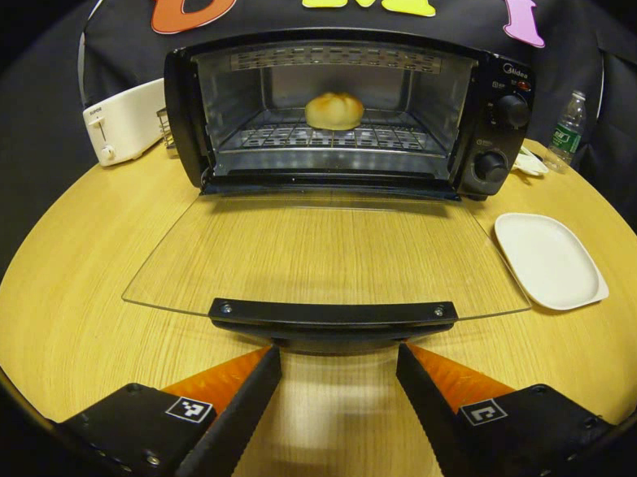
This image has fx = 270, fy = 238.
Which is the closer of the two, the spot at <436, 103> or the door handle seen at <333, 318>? The door handle seen at <333, 318>
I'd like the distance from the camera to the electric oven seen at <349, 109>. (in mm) 246 millimetres
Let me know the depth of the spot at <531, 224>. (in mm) 209 millimetres
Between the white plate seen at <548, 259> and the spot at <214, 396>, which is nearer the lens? The spot at <214, 396>
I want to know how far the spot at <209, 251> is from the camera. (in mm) 211 millimetres
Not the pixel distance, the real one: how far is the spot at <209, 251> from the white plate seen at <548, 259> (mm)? 313 millimetres
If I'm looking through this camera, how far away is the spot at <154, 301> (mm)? 172 millimetres
